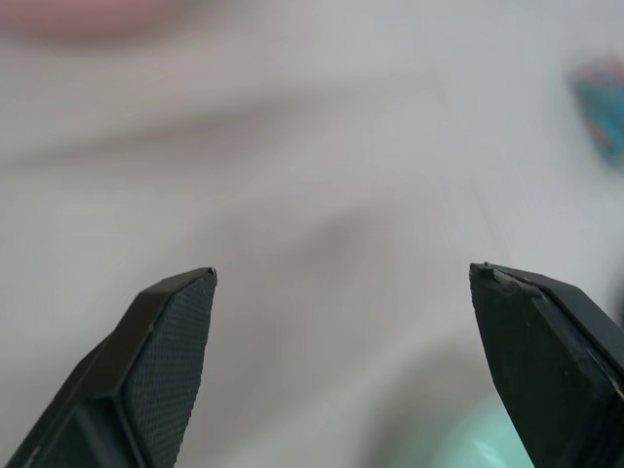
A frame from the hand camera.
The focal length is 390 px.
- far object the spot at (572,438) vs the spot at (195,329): the spot at (195,329)
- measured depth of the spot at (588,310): 6.8 centimeters
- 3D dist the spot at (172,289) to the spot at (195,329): 1.4 centimeters
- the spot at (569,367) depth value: 6.2 centimeters
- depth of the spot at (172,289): 7.8 centimeters
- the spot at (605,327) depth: 6.4 centimeters
